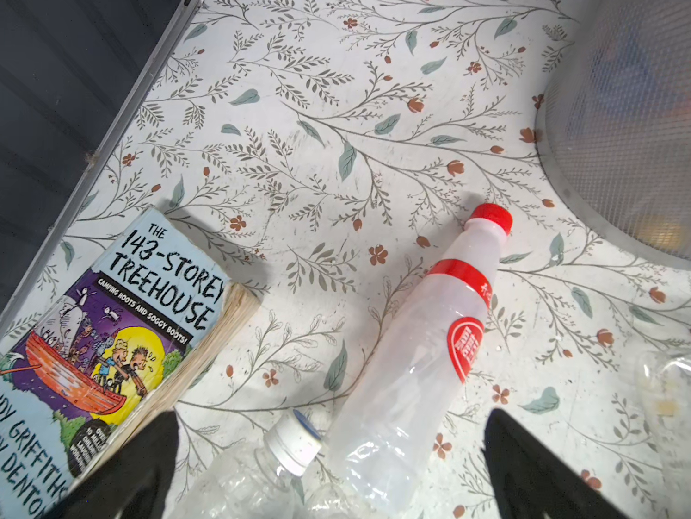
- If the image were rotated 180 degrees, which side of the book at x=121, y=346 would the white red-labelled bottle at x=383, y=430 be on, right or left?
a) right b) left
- b
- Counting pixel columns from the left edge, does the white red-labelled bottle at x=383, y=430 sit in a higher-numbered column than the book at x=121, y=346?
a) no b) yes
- b
